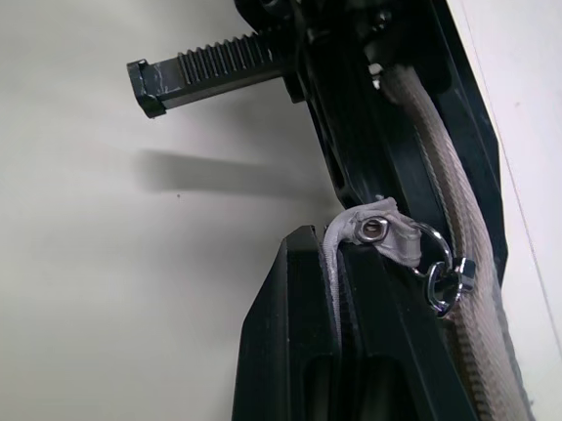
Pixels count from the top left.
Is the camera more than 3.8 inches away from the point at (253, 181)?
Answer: Yes.
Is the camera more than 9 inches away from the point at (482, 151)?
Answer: No.
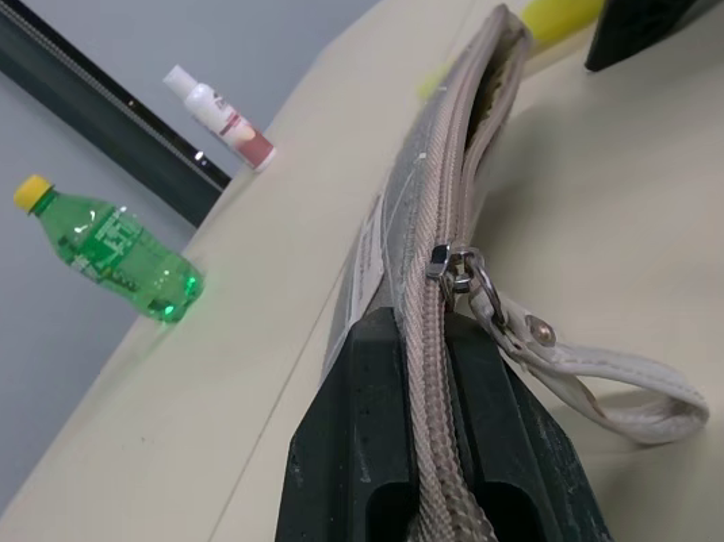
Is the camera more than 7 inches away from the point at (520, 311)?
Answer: No.
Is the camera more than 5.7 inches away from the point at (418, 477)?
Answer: No.
